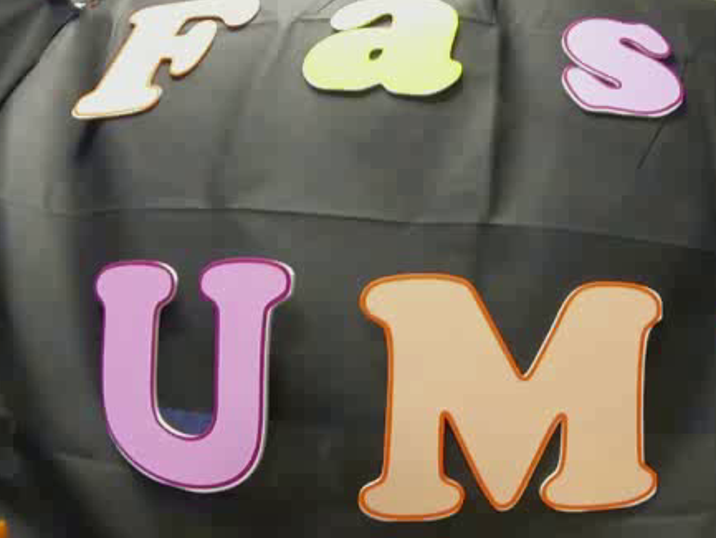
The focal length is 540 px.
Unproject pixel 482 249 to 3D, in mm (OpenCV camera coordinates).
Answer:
(137, -26, 577)

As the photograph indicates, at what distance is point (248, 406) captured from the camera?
588 millimetres

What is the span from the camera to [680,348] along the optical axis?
1.734 ft

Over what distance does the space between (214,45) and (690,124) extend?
2.267ft

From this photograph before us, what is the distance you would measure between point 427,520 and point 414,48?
2.201 feet

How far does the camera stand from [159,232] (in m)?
0.643

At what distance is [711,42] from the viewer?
639mm

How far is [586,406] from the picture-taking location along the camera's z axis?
53.1 cm

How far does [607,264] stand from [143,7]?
33.60 inches

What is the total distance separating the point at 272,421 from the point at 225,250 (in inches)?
9.11

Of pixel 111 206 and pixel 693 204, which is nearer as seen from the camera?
pixel 693 204

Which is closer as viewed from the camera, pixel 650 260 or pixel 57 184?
pixel 650 260

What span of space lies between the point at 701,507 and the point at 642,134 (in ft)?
1.785

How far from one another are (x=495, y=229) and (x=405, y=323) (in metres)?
0.156

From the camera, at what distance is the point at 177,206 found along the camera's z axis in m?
0.646

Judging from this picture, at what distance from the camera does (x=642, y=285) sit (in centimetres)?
54.8

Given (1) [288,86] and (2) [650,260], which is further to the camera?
(1) [288,86]

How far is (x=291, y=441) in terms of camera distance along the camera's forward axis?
0.592 metres

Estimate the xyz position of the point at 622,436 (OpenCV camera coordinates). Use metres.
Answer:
(0.294, 0.213, 0.515)

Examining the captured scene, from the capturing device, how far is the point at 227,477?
1.899ft

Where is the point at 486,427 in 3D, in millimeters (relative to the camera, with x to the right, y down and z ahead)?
(139, 199, 547)
